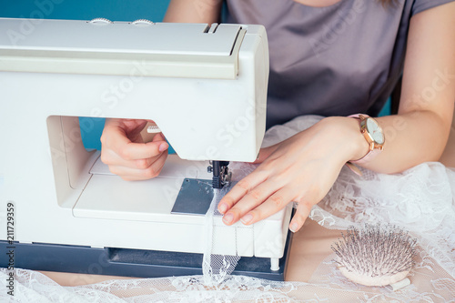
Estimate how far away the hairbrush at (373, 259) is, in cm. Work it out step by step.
Edges: (331, 248), (415, 248)
True size across the view ≈ 9.0 cm
Apparent size = 415 − 331 = 84 px
Focal length ≈ 1020 px
Depth = focal length × true size ÷ apparent size = 1020 × 9.0 ÷ 84 = 109.3 cm
